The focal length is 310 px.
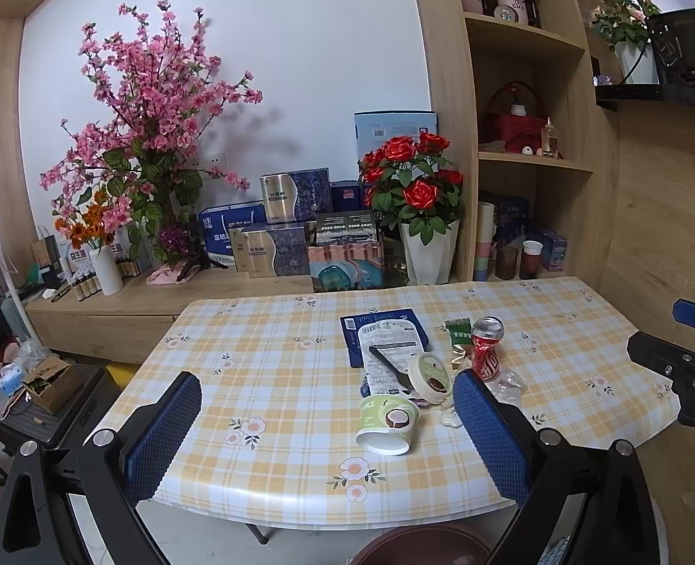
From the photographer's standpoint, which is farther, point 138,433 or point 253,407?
point 253,407

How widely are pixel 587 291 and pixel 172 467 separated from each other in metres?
1.081

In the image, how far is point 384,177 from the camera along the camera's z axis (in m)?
0.728

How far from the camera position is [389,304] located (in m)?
0.756

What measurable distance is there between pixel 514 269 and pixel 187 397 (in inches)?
39.01

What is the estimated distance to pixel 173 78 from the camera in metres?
0.795

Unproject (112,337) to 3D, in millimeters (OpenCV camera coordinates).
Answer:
(-899, 216, 933)

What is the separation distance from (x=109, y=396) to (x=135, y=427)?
119.2 cm

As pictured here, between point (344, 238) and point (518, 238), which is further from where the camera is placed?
point (518, 238)

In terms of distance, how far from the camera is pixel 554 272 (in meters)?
0.899

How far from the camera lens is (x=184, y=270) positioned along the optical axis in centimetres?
106.0

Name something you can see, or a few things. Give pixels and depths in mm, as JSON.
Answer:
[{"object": "pink blossom arrangement", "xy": [150, 124], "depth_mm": 760}, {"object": "white wrapper", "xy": [385, 344], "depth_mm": 525}, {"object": "round green lid", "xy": [429, 377], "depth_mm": 452}, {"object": "checked table", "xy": [276, 351], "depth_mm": 610}, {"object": "white pot", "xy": [429, 259], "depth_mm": 830}, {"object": "crushed red can", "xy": [487, 349], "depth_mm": 454}]

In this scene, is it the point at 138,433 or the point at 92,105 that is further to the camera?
the point at 92,105

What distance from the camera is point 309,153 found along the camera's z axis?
3.409 ft

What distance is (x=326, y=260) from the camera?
0.824 meters

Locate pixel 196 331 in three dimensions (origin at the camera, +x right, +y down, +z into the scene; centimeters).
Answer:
(-36.5, 12.1, 68.7)

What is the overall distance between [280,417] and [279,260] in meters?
0.622

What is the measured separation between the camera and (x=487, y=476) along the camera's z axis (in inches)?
12.91
